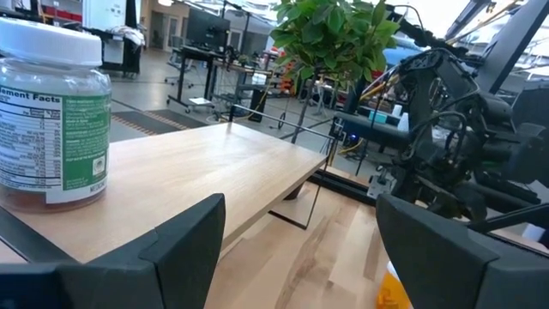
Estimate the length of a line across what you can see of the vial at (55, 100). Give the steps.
Real size ≈ 11.4 cm
Opposite edges: (55, 27), (55, 210)
Apparent size = 210 - 27 = 183 px
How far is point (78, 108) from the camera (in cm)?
16.9
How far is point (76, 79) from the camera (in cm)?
16.7
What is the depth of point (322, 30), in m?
0.439
